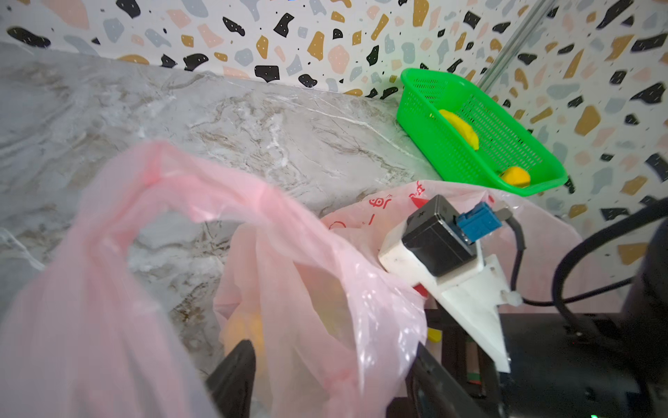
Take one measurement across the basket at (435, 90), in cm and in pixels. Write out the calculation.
True size ≈ 33.1 cm
Edges: (401, 80), (530, 195)
Apparent size = √((530 − 401)² + (195 − 80)²) = 173 px
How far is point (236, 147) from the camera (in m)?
0.390
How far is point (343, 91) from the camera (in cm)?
63.1
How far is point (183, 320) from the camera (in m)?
0.243
